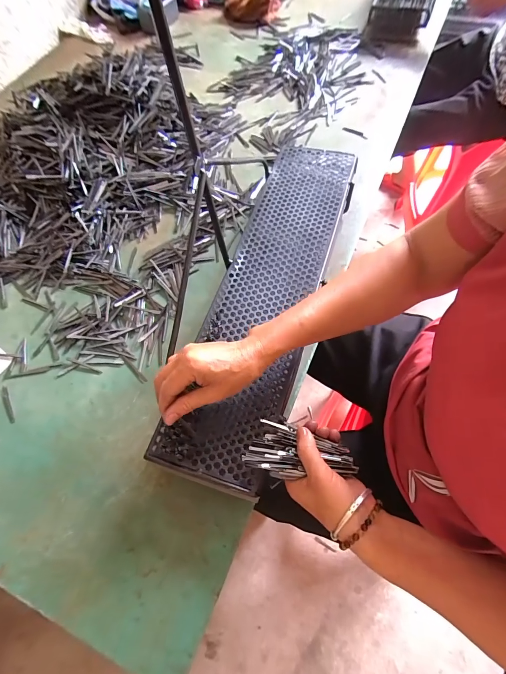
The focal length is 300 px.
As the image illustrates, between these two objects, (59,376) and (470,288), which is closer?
(470,288)

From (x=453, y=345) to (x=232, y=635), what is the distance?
0.97 m

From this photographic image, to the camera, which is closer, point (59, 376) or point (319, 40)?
point (59, 376)

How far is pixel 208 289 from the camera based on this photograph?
555 mm

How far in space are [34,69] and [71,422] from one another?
1191 millimetres

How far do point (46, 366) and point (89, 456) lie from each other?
18.0cm

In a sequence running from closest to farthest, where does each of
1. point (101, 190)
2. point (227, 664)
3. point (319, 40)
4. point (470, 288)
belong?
point (470, 288)
point (101, 190)
point (227, 664)
point (319, 40)

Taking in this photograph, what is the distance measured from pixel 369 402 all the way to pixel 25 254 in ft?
2.31

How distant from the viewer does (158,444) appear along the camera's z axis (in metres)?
0.36

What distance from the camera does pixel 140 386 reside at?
1.553 feet

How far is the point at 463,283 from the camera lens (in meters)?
0.28

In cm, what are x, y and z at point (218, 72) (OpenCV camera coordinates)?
(-9.5, -73.0, 91.5)

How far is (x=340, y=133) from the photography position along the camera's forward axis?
29.40 inches

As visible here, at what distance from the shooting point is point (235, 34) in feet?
3.35

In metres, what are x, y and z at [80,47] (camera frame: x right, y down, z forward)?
(-0.555, -0.920, 1.070)

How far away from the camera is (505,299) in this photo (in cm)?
23.0

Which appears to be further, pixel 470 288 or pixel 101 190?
pixel 101 190

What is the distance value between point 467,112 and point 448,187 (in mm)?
256

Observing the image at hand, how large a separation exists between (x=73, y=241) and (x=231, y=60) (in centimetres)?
76.4

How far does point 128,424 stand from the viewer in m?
0.45

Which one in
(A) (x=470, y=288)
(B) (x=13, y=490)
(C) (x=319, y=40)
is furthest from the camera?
(C) (x=319, y=40)

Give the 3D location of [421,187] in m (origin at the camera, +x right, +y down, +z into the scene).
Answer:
(0.760, -0.659, 1.406)

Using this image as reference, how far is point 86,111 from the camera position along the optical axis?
67.5 cm
